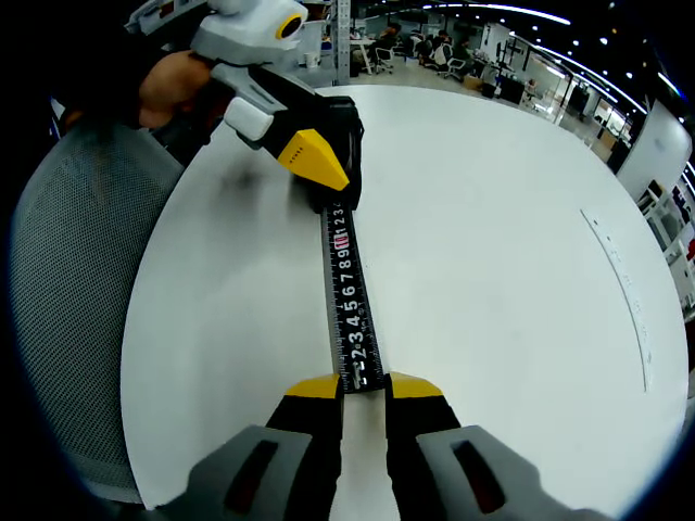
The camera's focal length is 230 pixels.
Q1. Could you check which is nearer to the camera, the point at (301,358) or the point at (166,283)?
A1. The point at (301,358)

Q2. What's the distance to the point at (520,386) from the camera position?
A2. Roughly 11.4 centimeters

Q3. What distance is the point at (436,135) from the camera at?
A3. Roughly 27.7 centimeters

